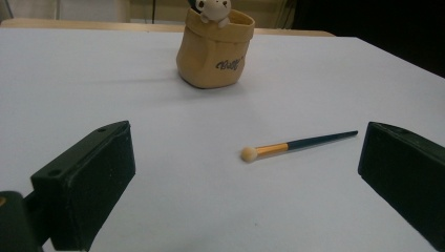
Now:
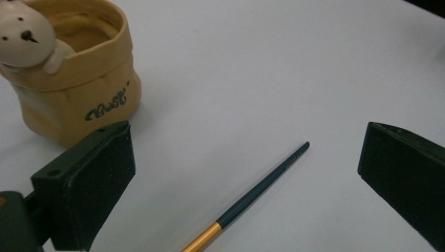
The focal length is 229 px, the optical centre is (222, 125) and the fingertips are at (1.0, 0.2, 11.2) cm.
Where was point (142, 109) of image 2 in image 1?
[238, 84]
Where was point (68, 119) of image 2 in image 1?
[208, 61]
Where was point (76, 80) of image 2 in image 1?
[225, 38]
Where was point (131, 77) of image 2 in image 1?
[244, 55]
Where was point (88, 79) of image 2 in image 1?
[230, 40]
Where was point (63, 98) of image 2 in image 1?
[214, 46]
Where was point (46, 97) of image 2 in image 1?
[208, 42]
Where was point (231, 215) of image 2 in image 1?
[295, 143]
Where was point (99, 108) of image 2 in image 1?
[225, 63]
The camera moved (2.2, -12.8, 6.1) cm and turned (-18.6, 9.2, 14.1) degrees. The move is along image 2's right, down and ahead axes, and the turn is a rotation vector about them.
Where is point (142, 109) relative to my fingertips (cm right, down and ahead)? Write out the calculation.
Match in image 1: (238, 84)
Lens distortion: small
Without the rotation = (238, 84) rotated by (18.6, -9.2, -14.1) degrees = (179, 1)
Parallax in y = 1 − 109 = -108 px
Pixels from centre = 1 − 125 = -124 px
Depth = (focal length × move down − pixels from centre × move ahead) / parallax = (229 × (-12.8) − (-124) × 6.1) / (-108) = (-2931.2 − (-756.4)) / (-108) = -2174.8 / (-108) = 20.1 cm
Right of the camera = (x − centre x) × depth / focal length = (142 − 222) × 20.1 / 229 = -7.0 cm
Down from the camera = (y − centre y) × depth / focal length = (109 − 125) × 20.1 / 229 = -1.4 cm
From the fingertips = (right, down, depth) − fingertips = (-7.0, -1.4, 20.1) − (1.0, 0.2, 11.2) = (-8.0, -1.6, 8.9) cm
If I closed now, would that point be between the fingertips? no
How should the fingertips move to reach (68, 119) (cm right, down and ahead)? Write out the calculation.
Match in image 1: (208, 61)
Lens distortion: small
Without the rotation = (208, 61) rotated by (18.6, -9.2, -14.1) degrees = (136, -22)
Parallax in y = -22 − 119 = -141 px
Pixels from centre = -22 − 125 = -147 px
Depth = (focal length × move down − pixels from centre × move ahead) / parallax = (229 × (-12.8) − (-147) × 6.1) / (-141) = (-2931.2 − (-896.7)) / (-141) = -2034.5 / (-141) = 14.4 cm
Right of the camera = (x − centre x) × depth / focal length = (68 − 222) × 14.4 / 229 = -9.7 cm
Down from the camera = (y − centre y) × depth / focal length = (119 − 125) × 14.4 / 229 = -0.4 cm
From the fingertips = (right, down, depth) − fingertips = (-9.7, -0.4, 14.4) − (1.0, 0.2, 11.2) = (-10.7, -0.6, 3.2) cm
If I closed now, would that point be between the fingertips? no
